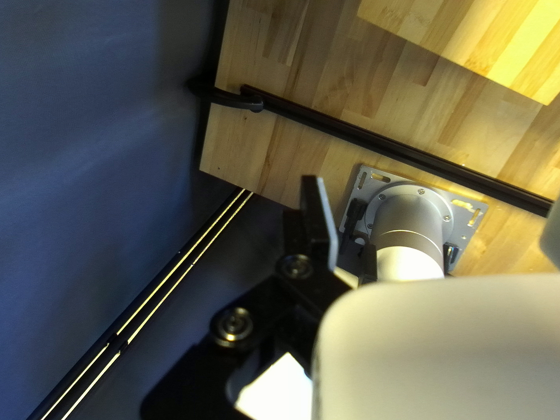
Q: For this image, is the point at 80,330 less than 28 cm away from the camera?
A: No.
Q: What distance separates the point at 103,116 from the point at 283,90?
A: Roughly 26.1 cm.
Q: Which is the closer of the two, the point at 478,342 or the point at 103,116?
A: The point at 478,342.
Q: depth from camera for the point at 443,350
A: Roughly 6.6 cm.
